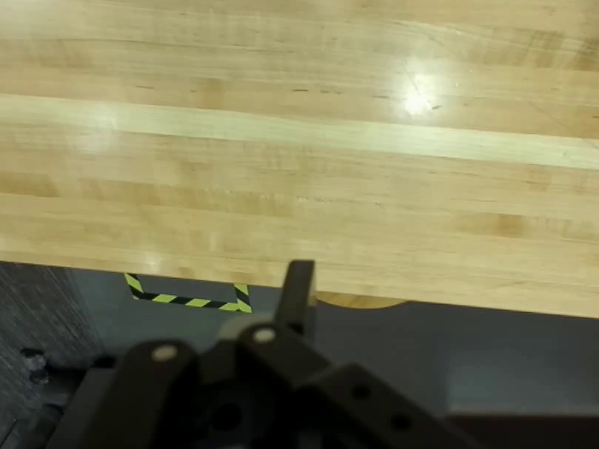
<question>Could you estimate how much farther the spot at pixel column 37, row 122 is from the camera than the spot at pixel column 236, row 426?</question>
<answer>35 cm</answer>
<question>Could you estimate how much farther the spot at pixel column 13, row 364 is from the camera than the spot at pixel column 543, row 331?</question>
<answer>97 cm</answer>
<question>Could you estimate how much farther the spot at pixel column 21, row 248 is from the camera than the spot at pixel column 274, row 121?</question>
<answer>16 cm</answer>
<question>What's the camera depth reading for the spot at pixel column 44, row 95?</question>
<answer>45 cm</answer>
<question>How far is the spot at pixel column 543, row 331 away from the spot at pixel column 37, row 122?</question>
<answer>179 cm</answer>
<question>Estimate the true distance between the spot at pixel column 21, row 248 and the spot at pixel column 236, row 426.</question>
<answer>53 cm</answer>
